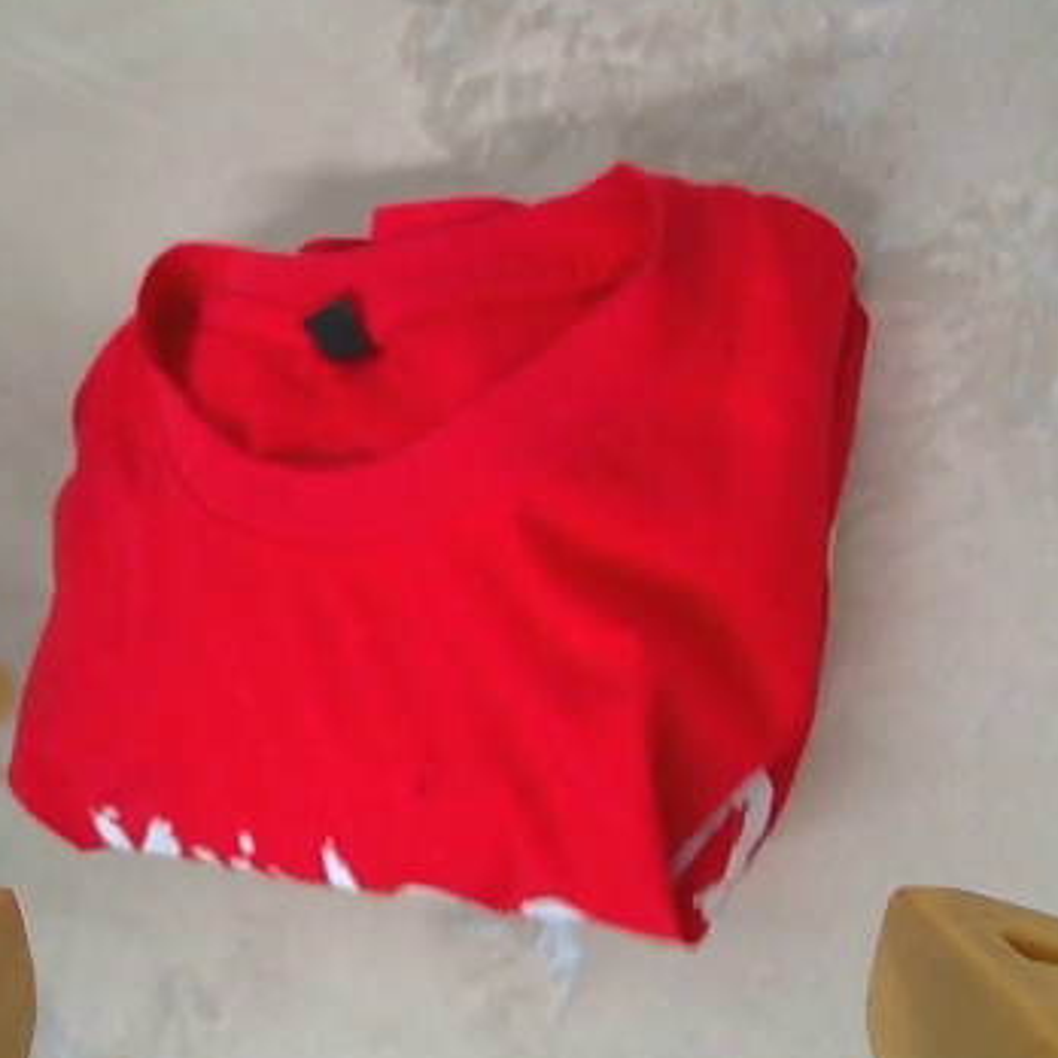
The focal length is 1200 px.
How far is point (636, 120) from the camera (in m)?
0.31
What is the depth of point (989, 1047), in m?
0.08
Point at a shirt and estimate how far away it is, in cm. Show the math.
Position in the image: (451, 548)
Endpoints: (389, 891), (498, 197)
Size in pixels = √((498 − 389)² + (891 − 197)²) = 703 px
Physical size ≈ 16.8 cm
Depth = focal length × physical size / size in pixels = 1200 × 16.8 / 703 = 28.7 cm
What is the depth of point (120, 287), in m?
0.46
